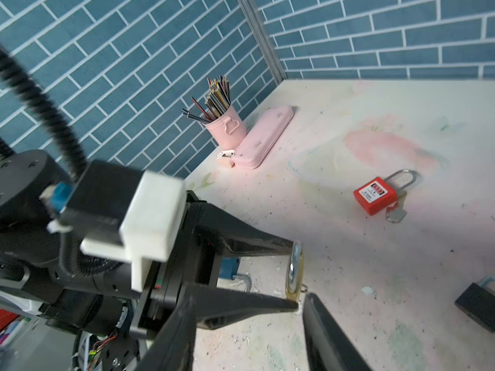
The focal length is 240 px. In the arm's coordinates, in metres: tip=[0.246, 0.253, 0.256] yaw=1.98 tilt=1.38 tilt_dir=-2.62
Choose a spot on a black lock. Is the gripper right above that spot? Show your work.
Black lock: at (485, 302)
Going straight down, the gripper lands: below the picture
Gap right in the picture ≈ 0.139 m
Gap up in the picture ≈ 0.060 m
Picture right, in the arm's axes = (cos(yaw), sin(yaw)) = (cos(1.98), sin(1.98)) = (-0.398, 0.917)
Picture up, in the arm's axes = (-sin(yaw), cos(yaw)) = (-0.917, -0.398)
Move = gap right × picture right + gap up × picture up = 0.139 × (-0.398, 0.917) + 0.060 × (-0.917, -0.398) = (-0.110, 0.104) m
New position = tip + move = (0.246, 0.253) + (-0.110, 0.104) = (0.136, 0.357) m
Length of the move = √((-0.110)² + 0.104²) = 0.151 m
Lined up (within 0.02 m)? 0.151 ≥ 0.02, so no
